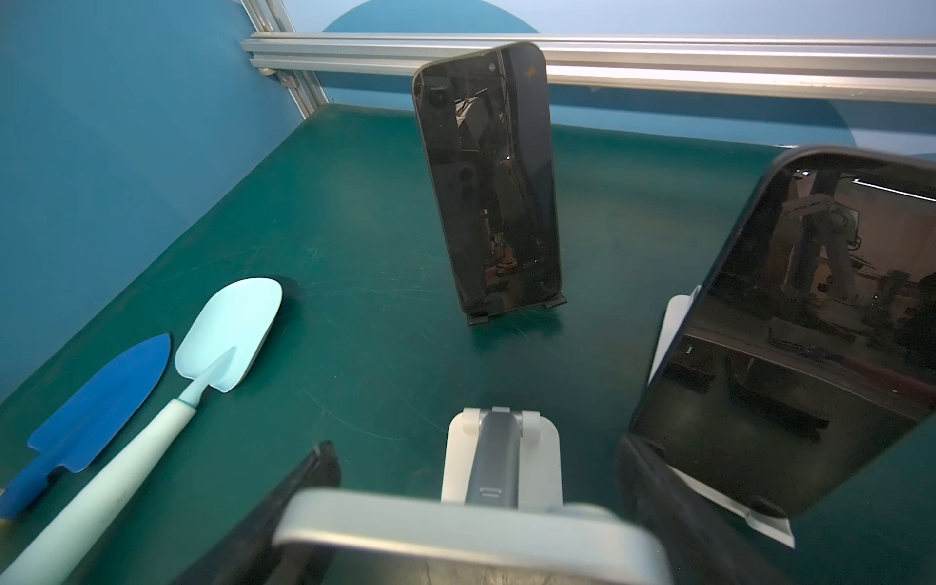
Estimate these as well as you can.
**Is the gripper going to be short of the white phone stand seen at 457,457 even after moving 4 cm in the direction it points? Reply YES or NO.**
YES

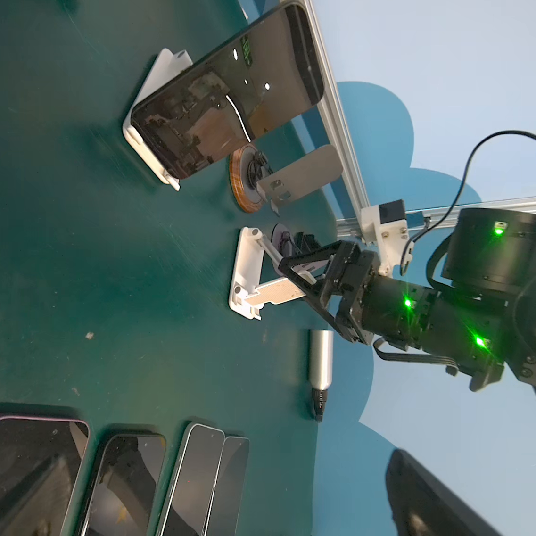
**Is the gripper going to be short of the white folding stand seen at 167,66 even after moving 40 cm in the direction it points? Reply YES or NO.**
NO

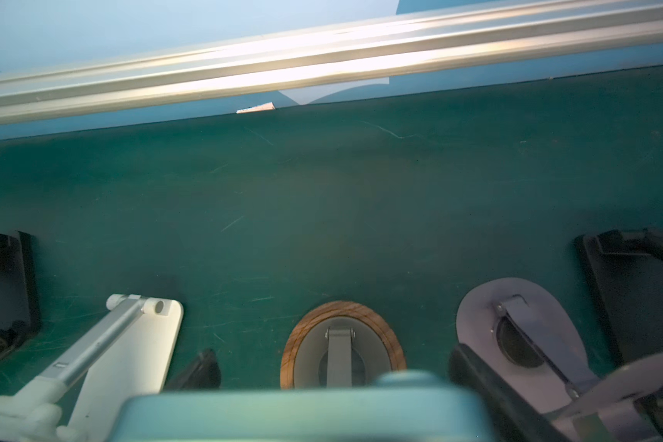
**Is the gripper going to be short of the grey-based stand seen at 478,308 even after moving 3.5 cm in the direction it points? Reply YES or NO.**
YES

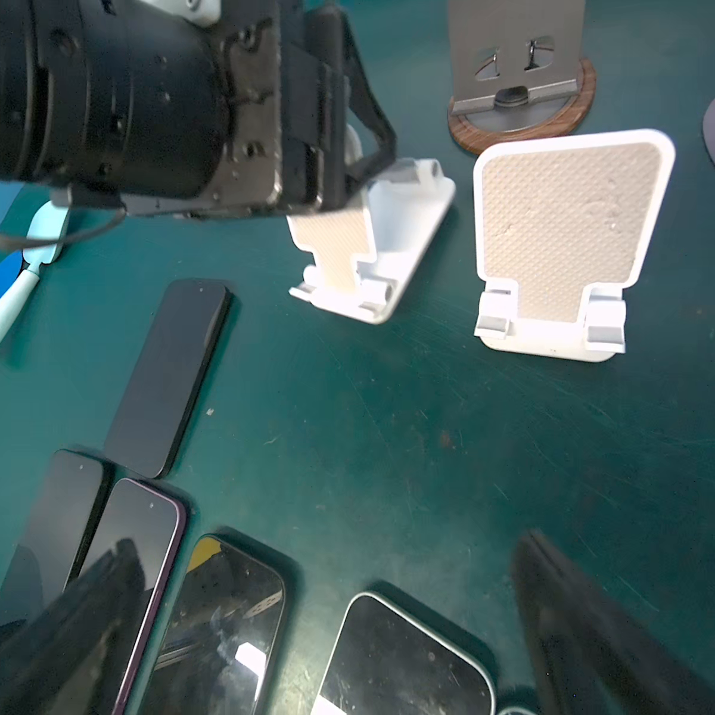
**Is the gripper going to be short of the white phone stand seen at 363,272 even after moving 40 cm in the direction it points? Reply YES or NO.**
NO

